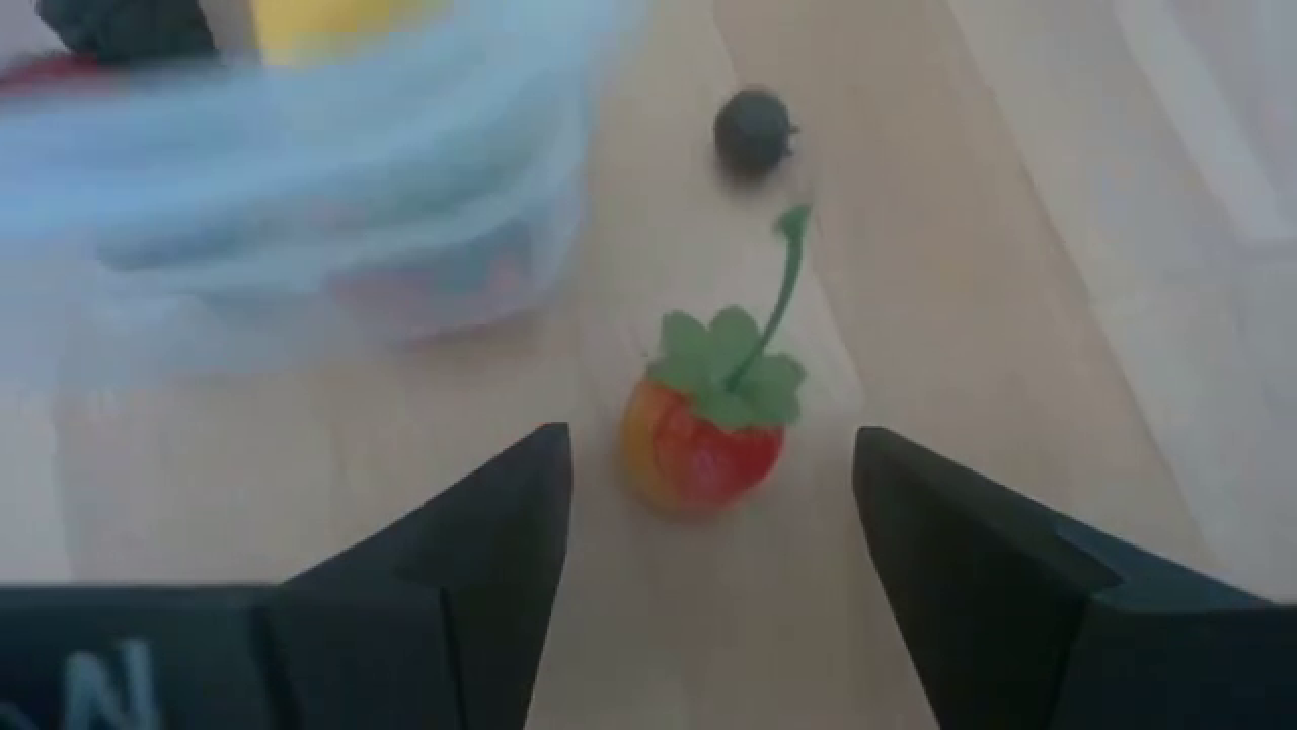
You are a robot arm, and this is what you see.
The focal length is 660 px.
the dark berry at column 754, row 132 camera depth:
12.9 centimetres
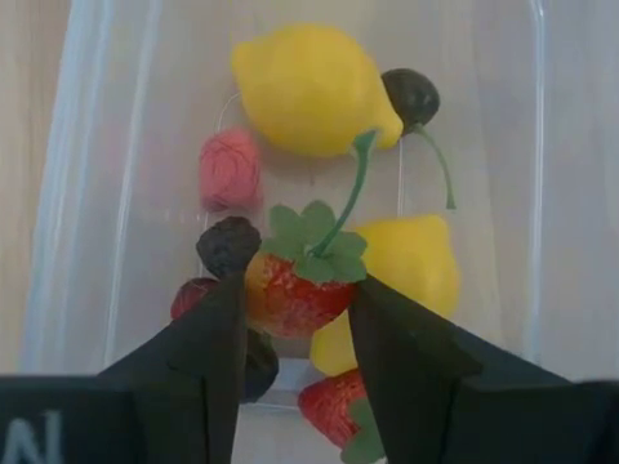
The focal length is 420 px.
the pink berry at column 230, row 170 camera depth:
14.5 centimetres
